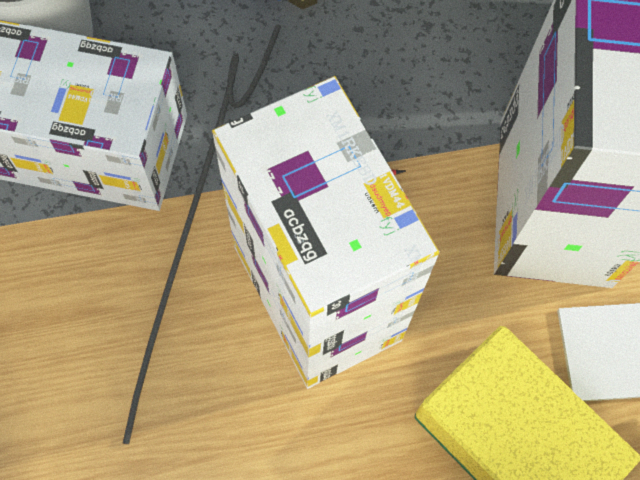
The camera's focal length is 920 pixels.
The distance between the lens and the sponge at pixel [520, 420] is 47.5 cm.
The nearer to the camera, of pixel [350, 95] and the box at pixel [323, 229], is the box at pixel [323, 229].
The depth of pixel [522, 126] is 50.5 cm.
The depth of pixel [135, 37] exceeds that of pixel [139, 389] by 8.5 cm.
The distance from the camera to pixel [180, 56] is 59.3 cm.
